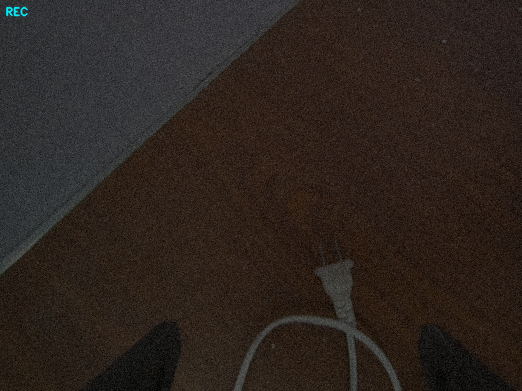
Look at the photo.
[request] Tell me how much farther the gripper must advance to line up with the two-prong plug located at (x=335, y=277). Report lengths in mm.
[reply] 76
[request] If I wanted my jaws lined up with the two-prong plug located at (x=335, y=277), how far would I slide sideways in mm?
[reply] 30 to the right
